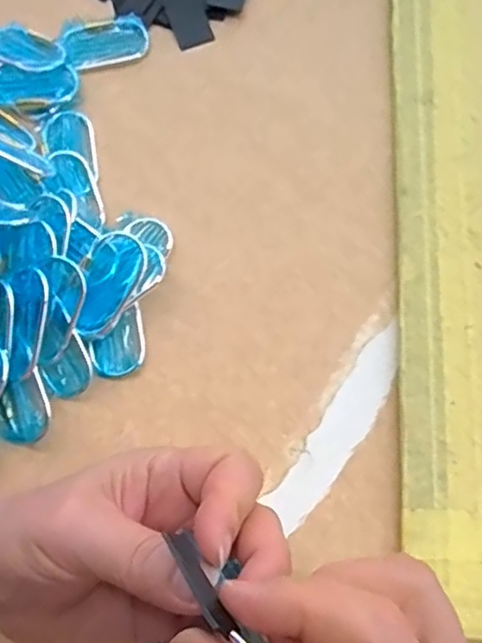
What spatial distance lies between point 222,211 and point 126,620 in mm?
230

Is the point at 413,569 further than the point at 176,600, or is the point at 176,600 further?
the point at 176,600

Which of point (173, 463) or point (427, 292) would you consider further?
point (427, 292)

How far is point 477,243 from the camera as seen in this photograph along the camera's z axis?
35.2 cm

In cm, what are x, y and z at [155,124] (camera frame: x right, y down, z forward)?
(-5.2, -12.0, 39.9)

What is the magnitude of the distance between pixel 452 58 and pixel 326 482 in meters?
0.273

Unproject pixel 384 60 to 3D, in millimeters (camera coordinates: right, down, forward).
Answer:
(90, -161, 401)

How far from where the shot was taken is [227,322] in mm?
352

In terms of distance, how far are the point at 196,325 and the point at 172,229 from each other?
0.062 metres

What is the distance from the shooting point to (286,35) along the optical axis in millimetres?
417

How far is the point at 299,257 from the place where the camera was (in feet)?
1.196

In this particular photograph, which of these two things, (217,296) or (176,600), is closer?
(176,600)

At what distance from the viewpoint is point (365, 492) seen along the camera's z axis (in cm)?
31.2

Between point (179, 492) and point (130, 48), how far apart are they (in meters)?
0.301

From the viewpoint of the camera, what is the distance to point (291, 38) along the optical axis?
0.415 meters

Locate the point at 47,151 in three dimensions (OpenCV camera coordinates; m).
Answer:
(-0.115, -0.100, 0.388)

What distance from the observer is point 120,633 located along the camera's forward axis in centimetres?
24.5

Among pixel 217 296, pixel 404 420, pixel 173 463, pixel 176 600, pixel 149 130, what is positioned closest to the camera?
pixel 176 600

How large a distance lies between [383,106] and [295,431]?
20.7 centimetres

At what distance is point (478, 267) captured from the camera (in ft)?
1.136

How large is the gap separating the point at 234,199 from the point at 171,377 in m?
0.115

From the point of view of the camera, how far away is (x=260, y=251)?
0.368 meters

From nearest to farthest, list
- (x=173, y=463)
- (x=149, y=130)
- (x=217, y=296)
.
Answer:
1. (x=173, y=463)
2. (x=217, y=296)
3. (x=149, y=130)
